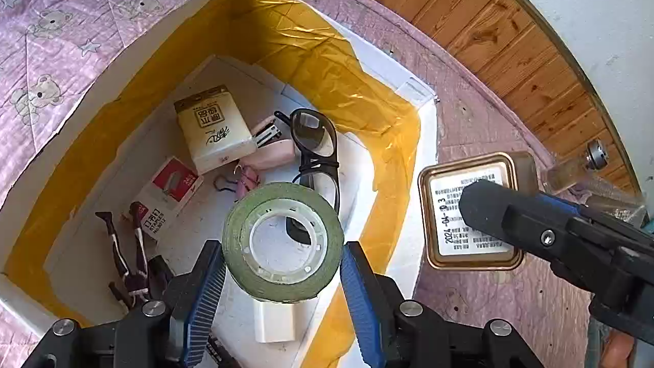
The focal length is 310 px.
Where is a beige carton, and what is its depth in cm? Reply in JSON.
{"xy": [213, 128], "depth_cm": 26.0}
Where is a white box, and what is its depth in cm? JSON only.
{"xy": [27, 174], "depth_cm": 12.2}
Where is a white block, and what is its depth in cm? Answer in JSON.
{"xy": [277, 322], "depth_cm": 22.8}
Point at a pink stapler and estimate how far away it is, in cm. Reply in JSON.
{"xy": [275, 151], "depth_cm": 29.2}
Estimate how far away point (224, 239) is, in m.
0.116
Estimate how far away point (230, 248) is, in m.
0.115
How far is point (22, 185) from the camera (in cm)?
12.1
